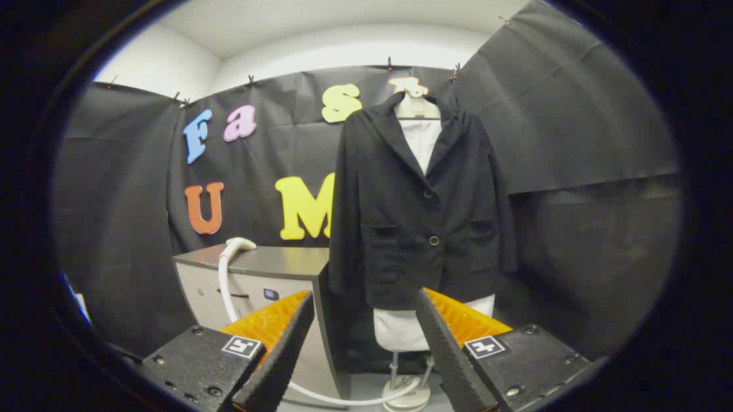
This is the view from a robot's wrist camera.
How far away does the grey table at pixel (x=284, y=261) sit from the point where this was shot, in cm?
50.7cm
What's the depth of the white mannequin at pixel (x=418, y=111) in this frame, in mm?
494mm
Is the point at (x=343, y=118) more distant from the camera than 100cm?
nope
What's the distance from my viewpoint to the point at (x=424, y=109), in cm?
49.4cm
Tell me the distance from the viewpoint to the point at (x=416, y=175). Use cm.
44.1cm
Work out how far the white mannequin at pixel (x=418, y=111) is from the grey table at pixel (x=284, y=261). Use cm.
56.9cm
